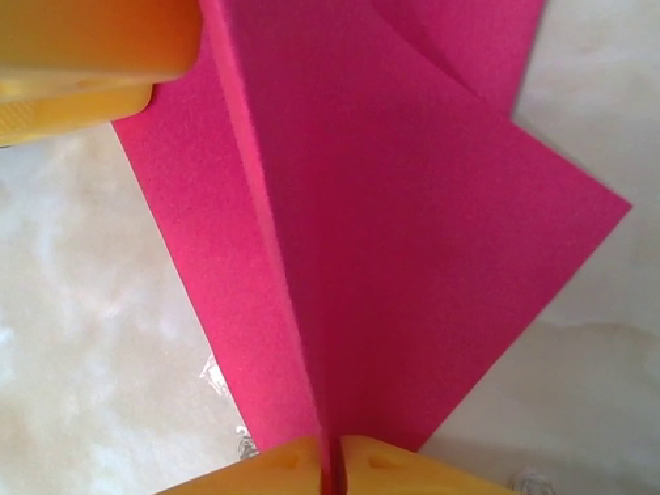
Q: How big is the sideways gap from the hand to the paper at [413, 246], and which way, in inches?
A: right 0.5 inches
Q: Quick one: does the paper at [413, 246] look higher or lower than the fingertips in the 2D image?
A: higher
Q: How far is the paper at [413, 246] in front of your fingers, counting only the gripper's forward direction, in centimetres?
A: 0.9 centimetres
